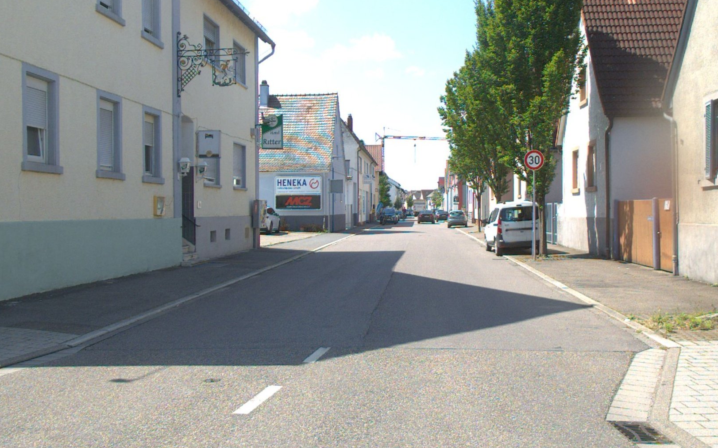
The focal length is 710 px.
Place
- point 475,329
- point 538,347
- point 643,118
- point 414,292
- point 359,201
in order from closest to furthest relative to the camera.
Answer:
1. point 538,347
2. point 475,329
3. point 414,292
4. point 643,118
5. point 359,201

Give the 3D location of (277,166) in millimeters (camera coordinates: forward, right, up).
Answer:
(47664, -5427, 3656)

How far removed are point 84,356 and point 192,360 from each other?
4.64ft

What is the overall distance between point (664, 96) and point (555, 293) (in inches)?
240

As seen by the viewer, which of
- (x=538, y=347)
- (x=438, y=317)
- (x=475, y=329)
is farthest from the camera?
(x=438, y=317)

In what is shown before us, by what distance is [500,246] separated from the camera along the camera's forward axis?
2500 cm

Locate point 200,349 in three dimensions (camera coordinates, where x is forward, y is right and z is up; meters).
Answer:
(8.30, -1.83, -1.38)

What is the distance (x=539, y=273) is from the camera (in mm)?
17557

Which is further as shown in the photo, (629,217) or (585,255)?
(585,255)

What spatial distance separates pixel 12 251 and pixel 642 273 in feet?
43.4

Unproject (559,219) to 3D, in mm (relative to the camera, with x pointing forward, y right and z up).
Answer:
(29450, 8276, 179)

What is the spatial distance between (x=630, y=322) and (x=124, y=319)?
23.9ft

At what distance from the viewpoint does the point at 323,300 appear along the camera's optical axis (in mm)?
12487

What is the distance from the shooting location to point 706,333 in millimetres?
8793

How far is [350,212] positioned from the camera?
5961 cm

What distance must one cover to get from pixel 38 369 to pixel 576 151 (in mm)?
22555

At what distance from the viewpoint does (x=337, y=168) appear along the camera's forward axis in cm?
5102

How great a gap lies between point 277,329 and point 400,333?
1.67 m

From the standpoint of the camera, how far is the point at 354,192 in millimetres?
64219

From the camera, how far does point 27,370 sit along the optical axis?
7.49 meters

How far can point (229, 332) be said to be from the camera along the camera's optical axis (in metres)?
9.38

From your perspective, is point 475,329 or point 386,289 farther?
point 386,289

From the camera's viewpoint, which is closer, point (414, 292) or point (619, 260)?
point (414, 292)
